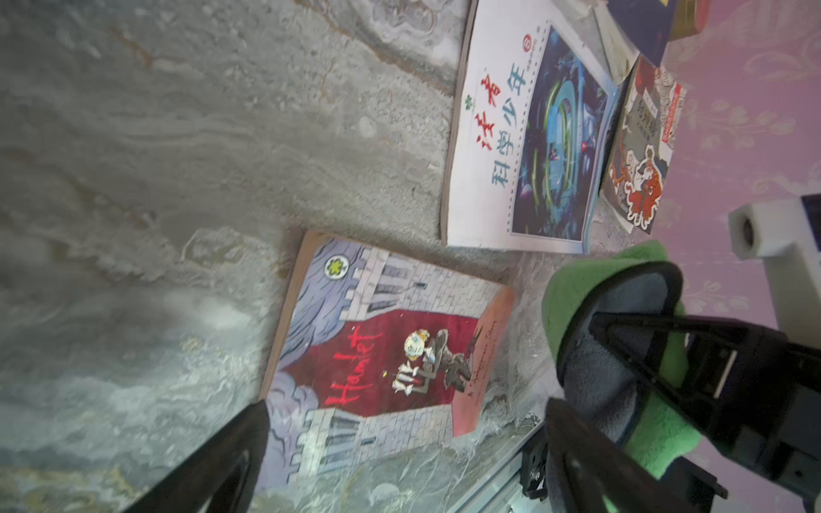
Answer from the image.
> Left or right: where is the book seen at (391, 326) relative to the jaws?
left
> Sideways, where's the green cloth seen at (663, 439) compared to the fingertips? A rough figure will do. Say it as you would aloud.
right by one hundred sixty-six millimetres
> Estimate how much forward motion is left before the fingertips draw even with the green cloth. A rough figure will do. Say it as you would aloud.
fifty-two millimetres
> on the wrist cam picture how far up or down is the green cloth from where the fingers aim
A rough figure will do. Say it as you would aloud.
down by ninety-seven millimetres
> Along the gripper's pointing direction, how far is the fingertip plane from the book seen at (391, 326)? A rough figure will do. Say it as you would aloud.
eighty-two millimetres
